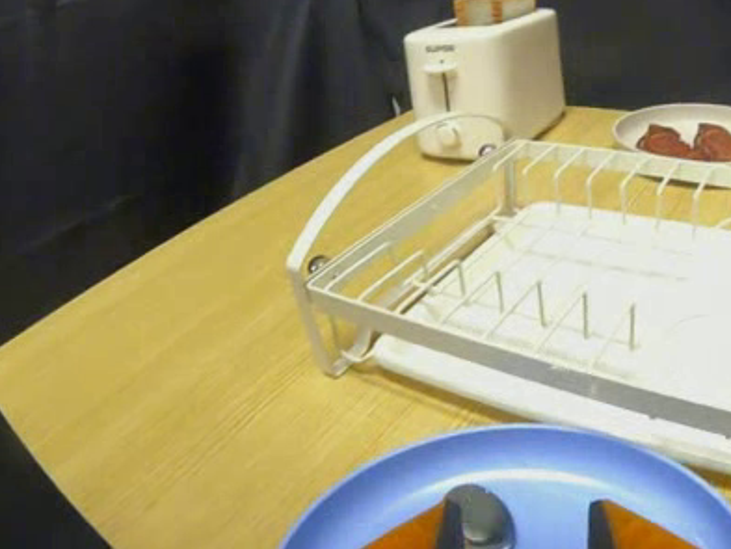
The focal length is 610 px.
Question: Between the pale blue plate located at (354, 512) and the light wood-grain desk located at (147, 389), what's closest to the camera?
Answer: the pale blue plate

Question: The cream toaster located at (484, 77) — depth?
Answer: 0.552 meters

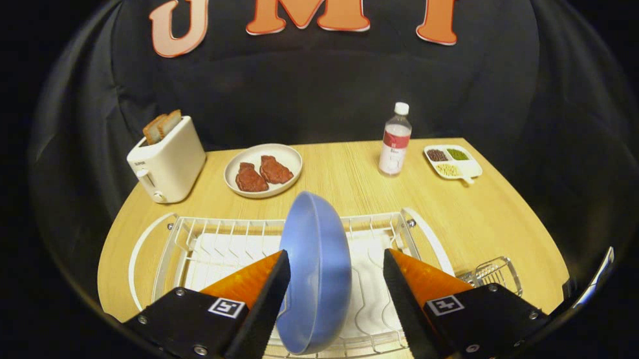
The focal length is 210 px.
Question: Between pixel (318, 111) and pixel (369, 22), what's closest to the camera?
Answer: pixel (369, 22)

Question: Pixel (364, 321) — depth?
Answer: 0.222 meters

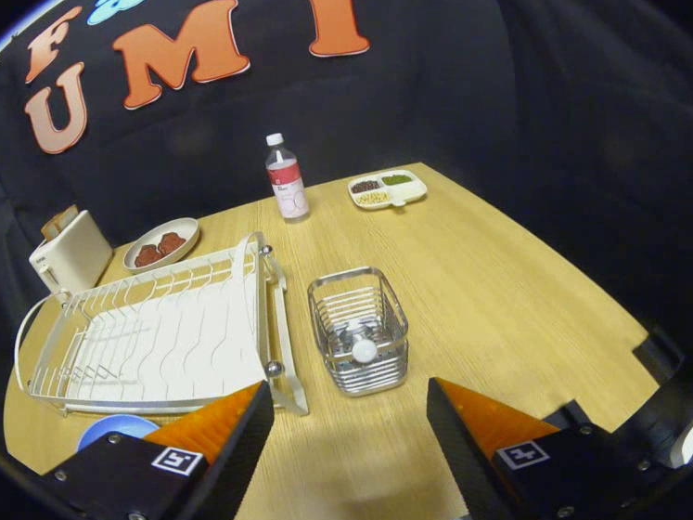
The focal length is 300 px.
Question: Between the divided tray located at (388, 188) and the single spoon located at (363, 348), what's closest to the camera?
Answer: the single spoon

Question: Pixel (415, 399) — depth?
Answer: 0.240 meters

